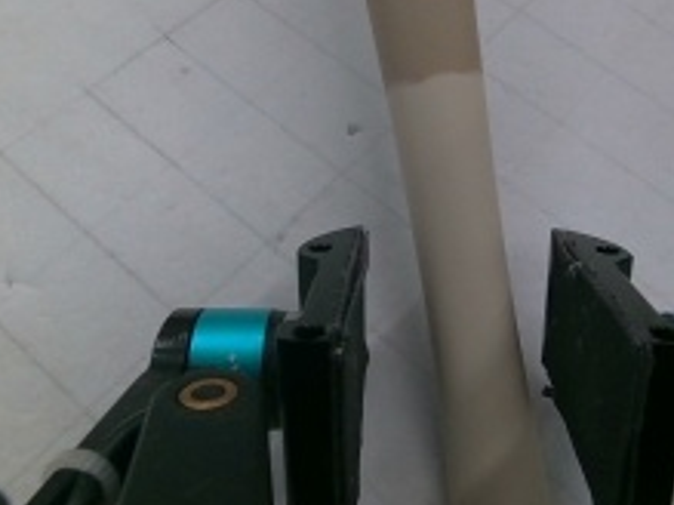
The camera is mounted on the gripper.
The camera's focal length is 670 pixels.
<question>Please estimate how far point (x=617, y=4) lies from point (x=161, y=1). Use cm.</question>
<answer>around 10.1 centimeters</answer>
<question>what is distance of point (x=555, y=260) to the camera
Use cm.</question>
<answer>around 9.3 centimeters</answer>
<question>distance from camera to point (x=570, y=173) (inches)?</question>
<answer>around 5.0 inches</answer>
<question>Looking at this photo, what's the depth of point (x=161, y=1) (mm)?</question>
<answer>around 143 millimeters</answer>
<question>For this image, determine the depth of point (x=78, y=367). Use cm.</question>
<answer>around 10.9 centimeters</answer>
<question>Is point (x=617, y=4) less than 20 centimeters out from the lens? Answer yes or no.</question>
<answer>yes</answer>
